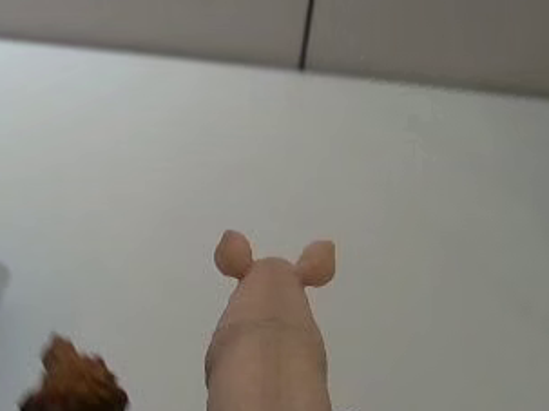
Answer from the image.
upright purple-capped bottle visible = False
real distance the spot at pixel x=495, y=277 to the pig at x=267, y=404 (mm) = 246
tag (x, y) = Not found
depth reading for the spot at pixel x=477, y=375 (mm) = 309
